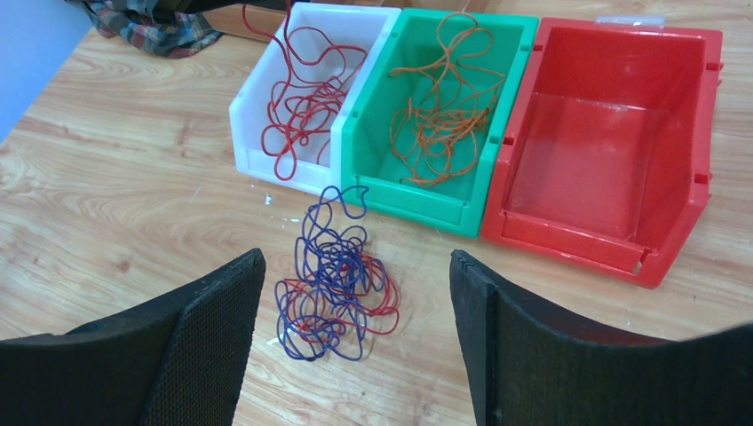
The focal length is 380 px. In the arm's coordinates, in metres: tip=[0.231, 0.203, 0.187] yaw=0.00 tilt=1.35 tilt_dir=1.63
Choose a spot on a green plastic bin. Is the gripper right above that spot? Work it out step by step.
Green plastic bin: at (446, 206)
Going straight down, the gripper lands at: (421, 336)
Error right in the picture ~ 0.030 m
Error up in the picture ~ 0.089 m
Picture right, in the arm's axes = (cos(yaw), sin(yaw)) = (cos(0.00), sin(0.00)) = (1.000, 0.000)
Picture up, in the arm's axes = (-sin(yaw), cos(yaw)) = (0.000, 1.000)
Move = error right * picture right + error up * picture up = 0.030 * (1.000, 0.000) + 0.089 * (0.000, 1.000) = (0.030, 0.089) m
Target = tip + move = (0.231, 0.203) + (0.030, 0.089) = (0.261, 0.292) m
Distance to move = sqrt(0.030**2 + 0.089**2) = 0.094 m
Lined up (within 0.02 m)? 0.094 >= 0.02, so no
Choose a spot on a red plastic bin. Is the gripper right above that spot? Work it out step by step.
Red plastic bin: at (599, 195)
Going straight down, the gripper lands at: (421, 336)
Error right in the picture ~ 0.153 m
Error up in the picture ~ 0.105 m
Picture right, in the arm's axes = (cos(yaw), sin(yaw)) = (cos(0.00), sin(0.00)) = (1.000, 0.000)
Picture up, in the arm's axes = (-sin(yaw), cos(yaw)) = (0.000, 1.000)
Move = error right * picture right + error up * picture up = 0.153 * (1.000, 0.000) + 0.105 * (0.000, 1.000) = (0.153, 0.105) m
Target = tip + move = (0.231, 0.203) + (0.153, 0.105) = (0.384, 0.308) m
Distance to move = sqrt(0.153**2 + 0.105**2) = 0.186 m
Lined up (within 0.02 m)? 0.186 >= 0.02, so no
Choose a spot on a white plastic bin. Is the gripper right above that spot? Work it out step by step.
White plastic bin: at (356, 26)
Going straight down, the gripper lands at: (421, 336)
Error right in the picture ~ -0.040 m
Error up in the picture ~ 0.287 m
Picture right, in the arm's axes = (cos(yaw), sin(yaw)) = (cos(0.00), sin(0.00)) = (1.000, 0.000)
Picture up, in the arm's axes = (-sin(yaw), cos(yaw)) = (0.000, 1.000)
Move = error right * picture right + error up * picture up = -0.040 * (1.000, 0.000) + 0.287 * (0.000, 1.000) = (-0.040, 0.287) m
Target = tip + move = (0.231, 0.203) + (-0.040, 0.287) = (0.191, 0.490) m
Distance to move = sqrt((-0.040)**2 + 0.287**2) = 0.290 m
Lined up (within 0.02 m)? 0.290 >= 0.02, so no
